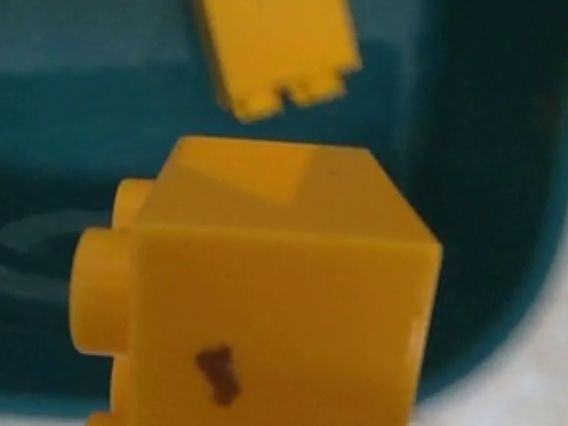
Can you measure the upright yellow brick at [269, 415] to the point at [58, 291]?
Approx. 16.5 cm
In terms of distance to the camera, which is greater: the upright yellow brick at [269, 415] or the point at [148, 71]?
The point at [148, 71]
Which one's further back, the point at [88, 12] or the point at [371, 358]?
The point at [88, 12]
